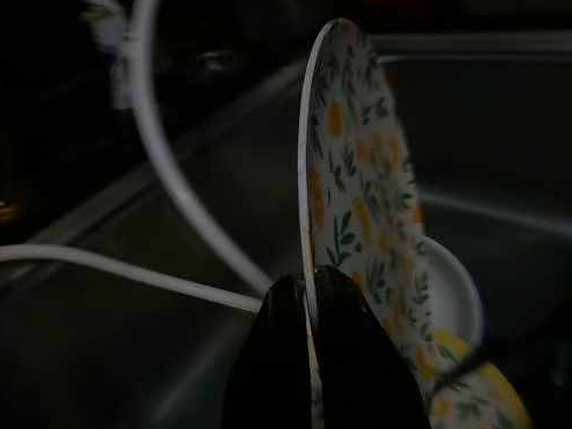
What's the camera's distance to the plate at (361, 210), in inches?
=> 7 in
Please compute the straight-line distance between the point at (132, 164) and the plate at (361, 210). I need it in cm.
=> 26 cm
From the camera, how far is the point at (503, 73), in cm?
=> 47 cm
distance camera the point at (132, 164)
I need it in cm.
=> 38 cm
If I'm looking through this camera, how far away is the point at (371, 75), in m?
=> 0.21 m
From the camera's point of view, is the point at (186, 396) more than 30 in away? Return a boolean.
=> False
